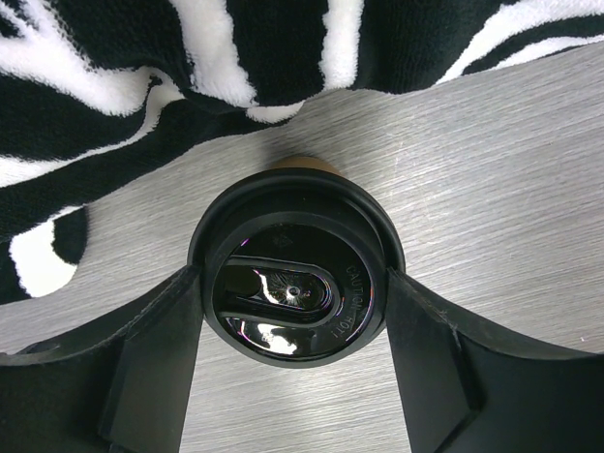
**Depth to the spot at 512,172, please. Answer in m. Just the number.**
0.221

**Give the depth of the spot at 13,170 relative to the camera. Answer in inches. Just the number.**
4.6

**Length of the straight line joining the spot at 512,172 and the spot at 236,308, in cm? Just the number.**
17.8

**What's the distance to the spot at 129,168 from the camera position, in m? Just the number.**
0.171

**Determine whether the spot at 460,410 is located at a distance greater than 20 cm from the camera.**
No.

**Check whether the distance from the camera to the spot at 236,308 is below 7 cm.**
No.

